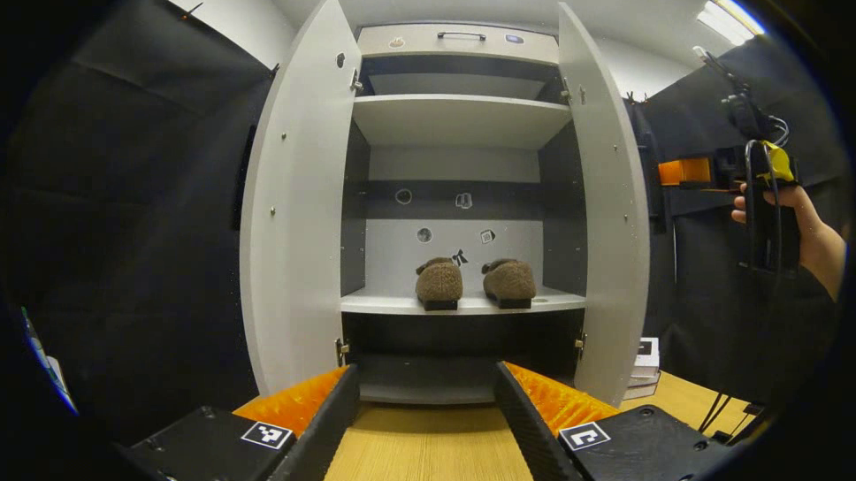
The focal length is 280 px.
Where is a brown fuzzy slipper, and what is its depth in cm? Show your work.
Position in the image: (441, 278)
Edge pixels: (416, 283), (462, 283)
Size in pixels = 462 - 416 = 46 px
True size ≈ 7.4 cm
Distance from the camera = focal length · true size / size in pixels = 280 · 7.4 / 46 = 45.0 cm
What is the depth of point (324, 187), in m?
0.42
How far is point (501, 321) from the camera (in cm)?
71.3
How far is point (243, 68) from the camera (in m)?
0.82
